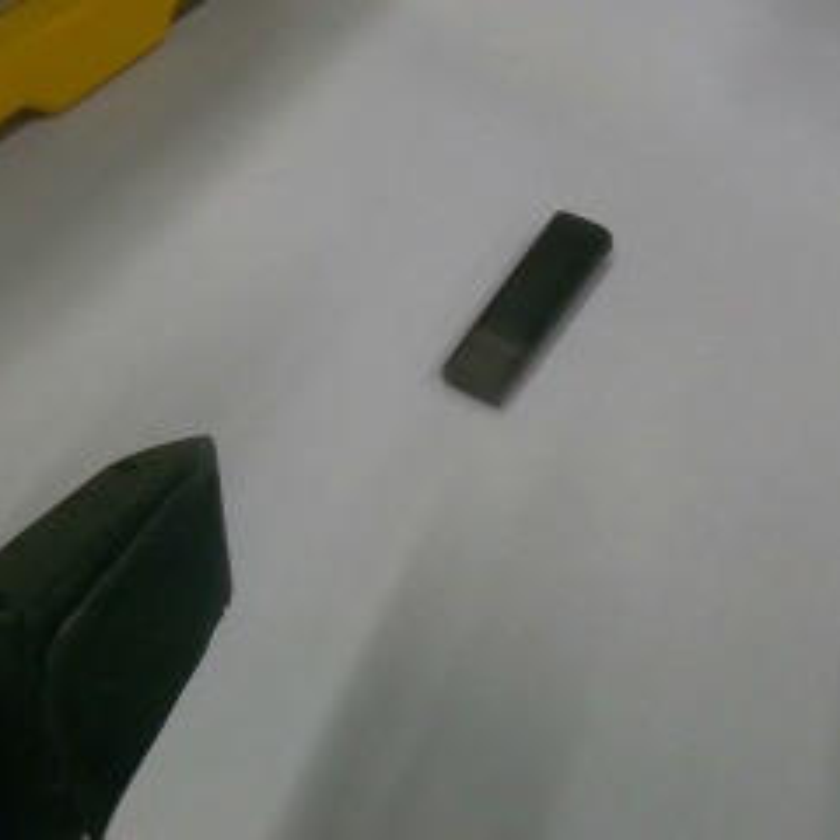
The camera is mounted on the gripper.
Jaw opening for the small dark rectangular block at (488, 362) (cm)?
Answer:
1.7 centimeters
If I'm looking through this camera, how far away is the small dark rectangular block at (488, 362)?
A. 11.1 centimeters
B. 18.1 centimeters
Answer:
B
